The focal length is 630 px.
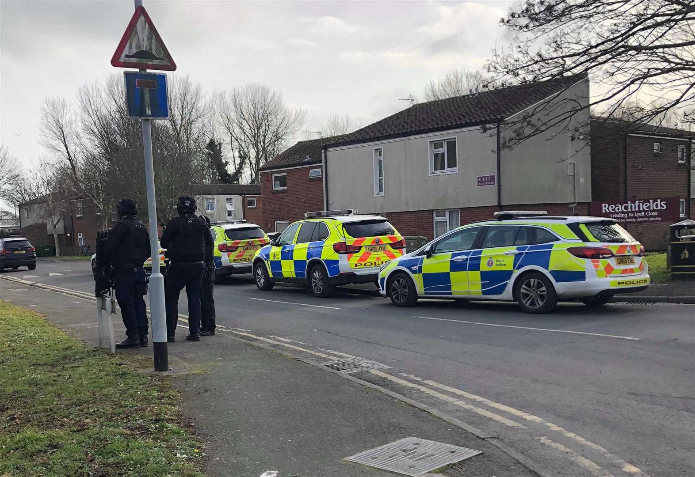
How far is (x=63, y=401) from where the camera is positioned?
548cm

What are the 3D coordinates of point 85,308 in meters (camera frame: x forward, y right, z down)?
(13.23, -5.46, 1.47)

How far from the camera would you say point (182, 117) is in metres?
44.5

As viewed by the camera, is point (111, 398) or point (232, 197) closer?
point (111, 398)

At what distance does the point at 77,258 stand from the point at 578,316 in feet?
148

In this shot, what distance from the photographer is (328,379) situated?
6.31m

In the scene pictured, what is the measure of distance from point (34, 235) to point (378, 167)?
57.4 m

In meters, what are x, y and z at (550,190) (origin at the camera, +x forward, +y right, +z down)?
(22.81, 7.31, -1.73)

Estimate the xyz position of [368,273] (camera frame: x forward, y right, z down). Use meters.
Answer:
(13.95, 0.46, 0.77)

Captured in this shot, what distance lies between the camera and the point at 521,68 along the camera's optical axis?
1484 cm

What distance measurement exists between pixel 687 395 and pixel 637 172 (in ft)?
69.6

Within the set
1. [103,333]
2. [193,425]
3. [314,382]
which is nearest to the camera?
[193,425]

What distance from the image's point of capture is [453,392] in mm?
5938

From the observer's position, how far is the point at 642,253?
418 inches

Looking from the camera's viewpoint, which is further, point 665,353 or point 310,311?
point 310,311

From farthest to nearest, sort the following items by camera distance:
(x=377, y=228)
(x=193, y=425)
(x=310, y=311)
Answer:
(x=377, y=228) > (x=310, y=311) > (x=193, y=425)

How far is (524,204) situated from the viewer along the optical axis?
2291cm

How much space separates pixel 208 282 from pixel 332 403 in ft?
14.0

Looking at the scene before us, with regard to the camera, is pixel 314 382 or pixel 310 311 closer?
pixel 314 382

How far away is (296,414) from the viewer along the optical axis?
509 cm

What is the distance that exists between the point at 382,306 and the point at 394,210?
14.2 metres

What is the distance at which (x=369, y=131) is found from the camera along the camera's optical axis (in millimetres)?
28531

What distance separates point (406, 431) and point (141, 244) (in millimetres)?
4825
